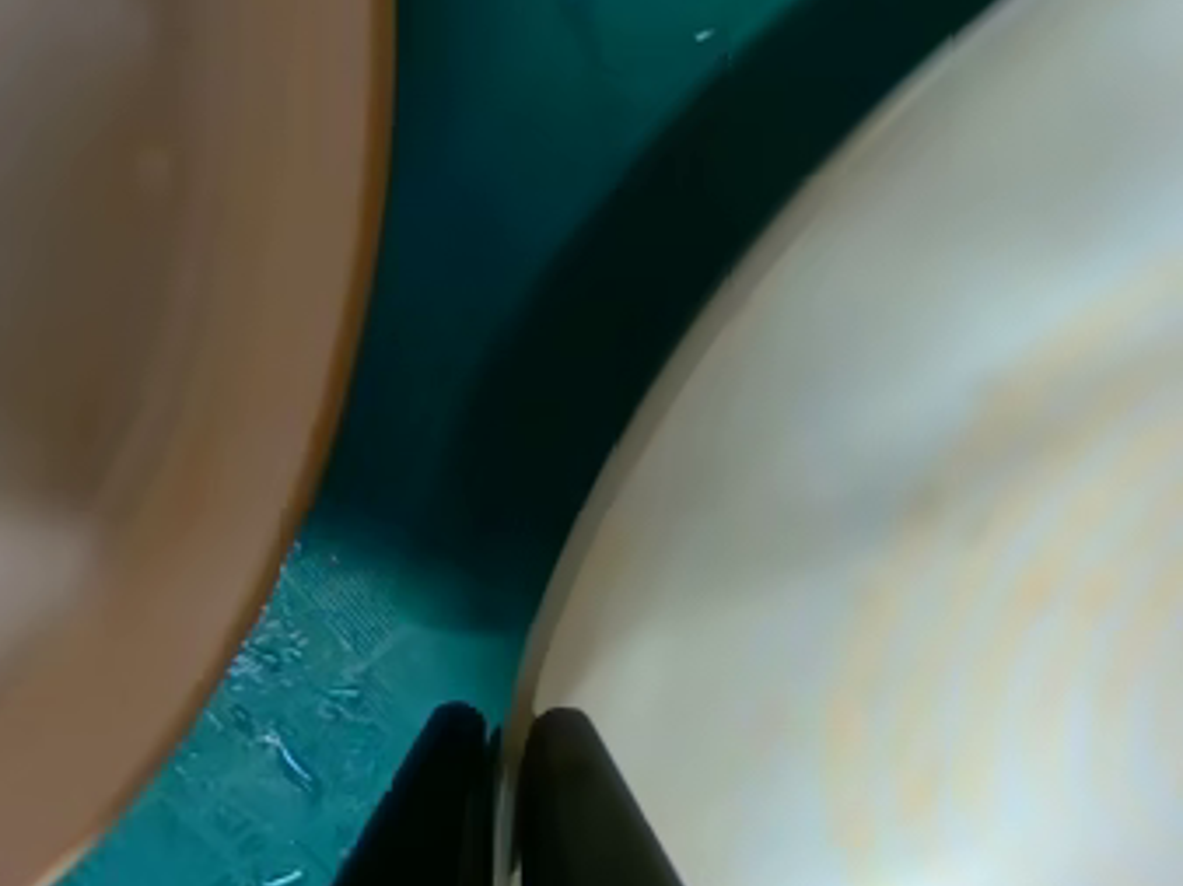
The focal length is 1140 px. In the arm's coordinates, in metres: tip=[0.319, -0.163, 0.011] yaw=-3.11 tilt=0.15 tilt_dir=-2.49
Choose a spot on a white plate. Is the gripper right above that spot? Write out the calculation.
White plate: at (1083, 625)
Going straight down, the gripper lands at: (480, 653)
Offset right in the image ≈ 0.059 m
Offset up in the image ≈ 0.002 m
Image right, in the arm's axes = (cos(yaw), sin(yaw)) = (cos(-3.11), sin(-3.11)) = (-1.000, -0.032)
Image up, in the arm's axes = (-sin(yaw), cos(yaw)) = (0.032, -1.000)
Move = offset right × image right + offset up × image up = 0.059 × (-1.000, -0.032) + 0.002 × (0.032, -1.000) = (-0.059, -0.004) m
Target = tip + move = (0.319, -0.163) + (-0.059, -0.004) = (0.260, -0.167) m
Length of the move = √((-0.059)² + (-0.004)²) = 0.059 m
Lined up (within 0.02 m)? 0.059 ≥ 0.02, so no
